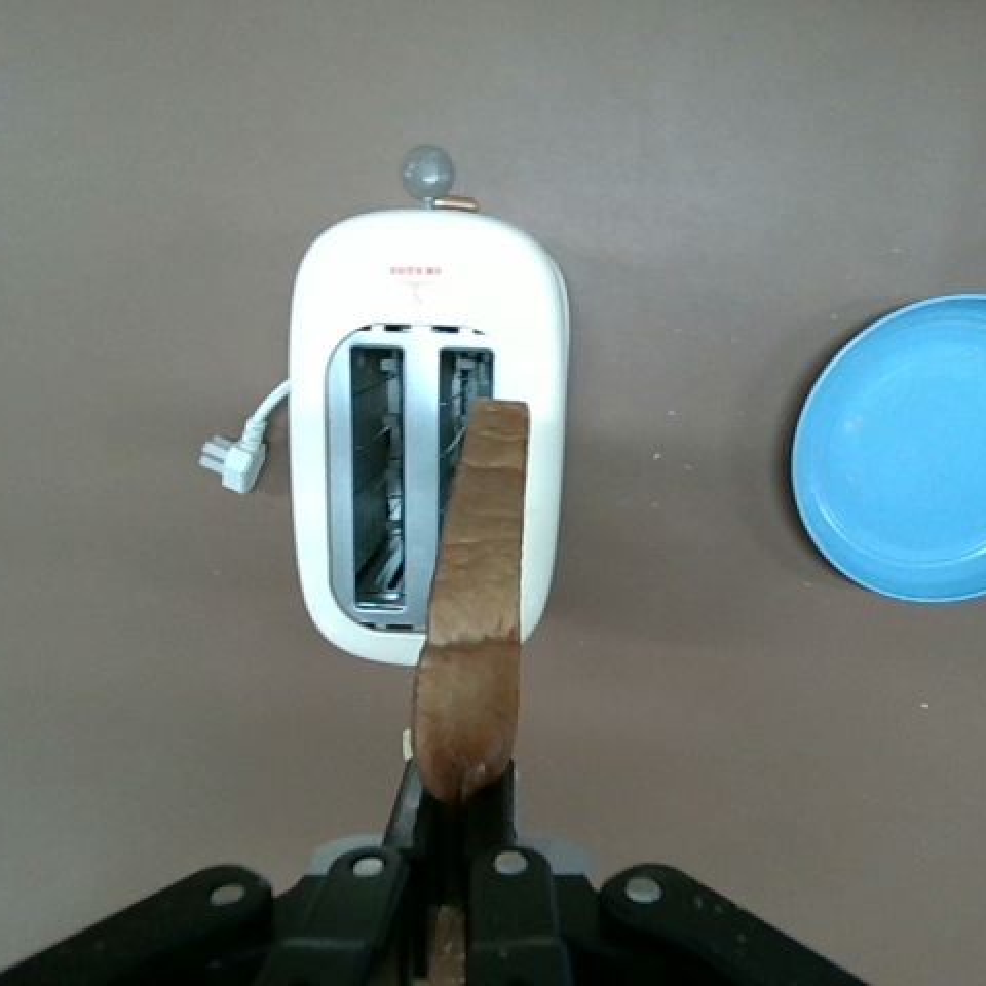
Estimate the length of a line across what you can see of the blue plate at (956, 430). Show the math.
True size ≈ 19.6 cm
Edge pixels: (953, 296), (953, 598)
Apparent size = 598 - 296 = 302 px
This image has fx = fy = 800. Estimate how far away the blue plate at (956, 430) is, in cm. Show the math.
Depth = focal length · true size / apparent size = 800 · 19.6 / 302 = 51.9 cm
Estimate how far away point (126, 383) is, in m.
0.537
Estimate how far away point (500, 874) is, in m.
0.115
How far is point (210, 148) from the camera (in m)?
0.498
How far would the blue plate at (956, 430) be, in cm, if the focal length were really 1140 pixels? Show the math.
Depth = focal length · true size / apparent size = 1140 · 19.6 / 302 = 74.0 cm
